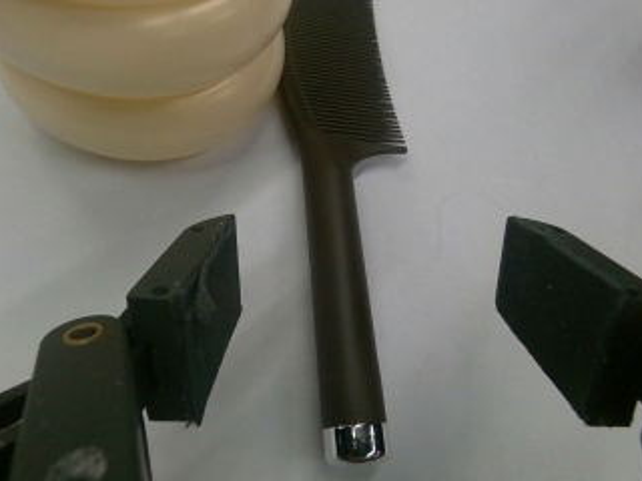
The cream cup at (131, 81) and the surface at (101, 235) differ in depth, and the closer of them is the cream cup at (131, 81).
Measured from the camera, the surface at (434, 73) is 8 inches away.
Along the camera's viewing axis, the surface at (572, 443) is 6 inches out.
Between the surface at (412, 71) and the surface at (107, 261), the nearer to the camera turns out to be the surface at (107, 261).
